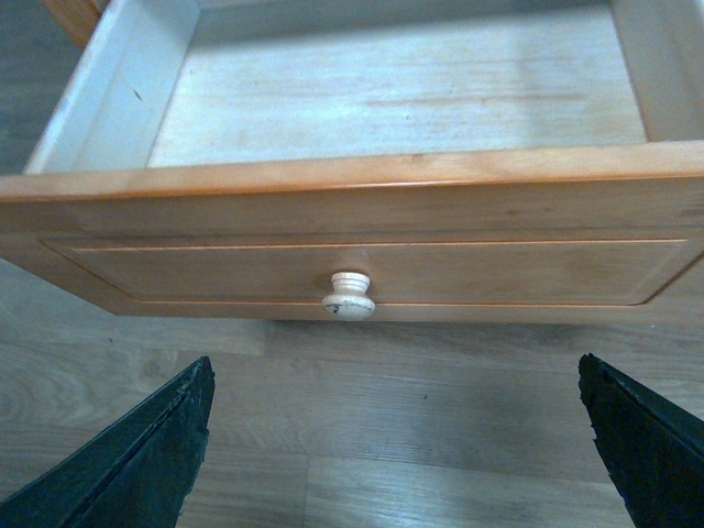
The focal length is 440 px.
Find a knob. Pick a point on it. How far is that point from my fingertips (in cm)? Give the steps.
Where the fingertips would meet: at (387, 367), depth ≈ 10.0 cm
Knob: at (348, 303), depth ≈ 20.2 cm
Forward = object depth − fingertip depth = 20.2 − 10.0 = 10.2 cm
Right of the fingertips ≈ -1.0 cm
Down from the fingertips ≈ -0.7 cm
Distance = √(forward² + right² + down²) = √(10.2² + (-1.0)² + (-0.7)²) = 10.3 cm
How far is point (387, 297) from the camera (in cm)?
23.9
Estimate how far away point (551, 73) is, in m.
0.30
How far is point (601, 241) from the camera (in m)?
0.17
